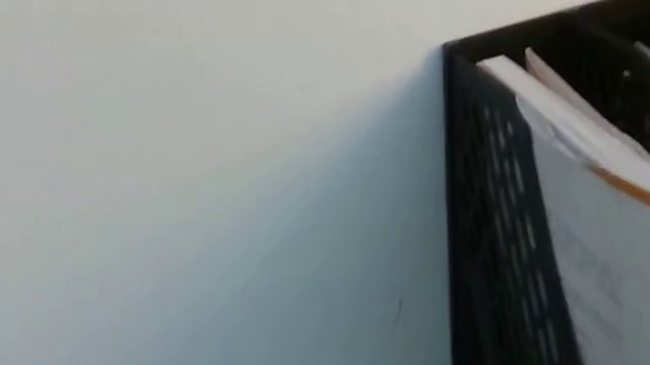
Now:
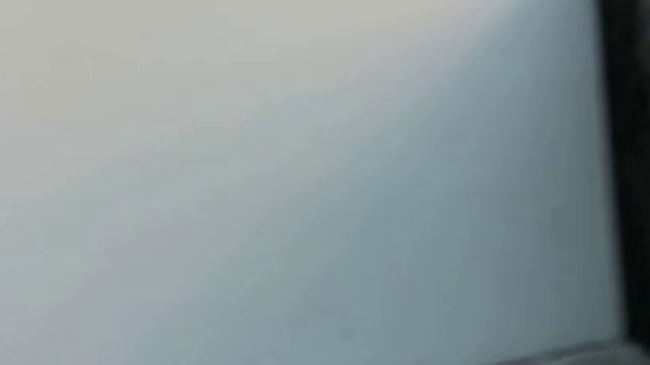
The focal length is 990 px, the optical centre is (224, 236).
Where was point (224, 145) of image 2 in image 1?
[76, 292]
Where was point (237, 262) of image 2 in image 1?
out of view
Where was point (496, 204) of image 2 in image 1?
[340, 309]
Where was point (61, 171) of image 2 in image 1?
out of view
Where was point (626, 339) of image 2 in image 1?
out of view
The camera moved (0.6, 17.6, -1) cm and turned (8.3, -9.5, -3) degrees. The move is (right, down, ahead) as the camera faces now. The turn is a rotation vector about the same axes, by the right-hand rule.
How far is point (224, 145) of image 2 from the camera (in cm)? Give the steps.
In image 1: (76, 292)
Lens distortion: small
Corrected for the turn = (76, 292) rotated by (-8.3, 9.5, 3) degrees = (234, 433)
Parallax in y = 433 − 145 = 288 px
Pixels from centre = 433 − 236 = 197 px
Depth = (focal length × move down − pixels from centre × move ahead) / parallax = (990 × 17.6 − 197 × (-1)) / 288 = (17424 − (-197)) / 288 = 17621 / 288 = 61.2 cm
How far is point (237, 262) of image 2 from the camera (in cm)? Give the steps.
In image 1: out of view, so can't triangulate
Depth by eye ≈ 63.6 cm
